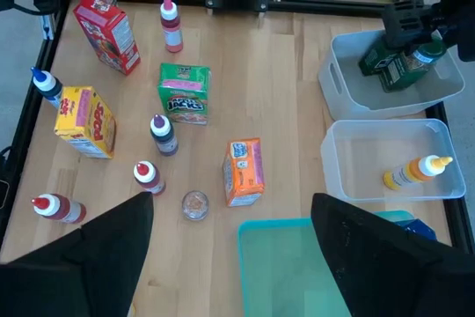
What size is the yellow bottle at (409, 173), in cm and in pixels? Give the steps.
Actual span ≈ 10.6 cm
Edges: (384, 181), (451, 160)
Span in the image = √((451 - 384)² + (181 - 160)²) = 70 px
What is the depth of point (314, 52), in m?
0.565
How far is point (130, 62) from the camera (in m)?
0.520
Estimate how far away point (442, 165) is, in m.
0.383
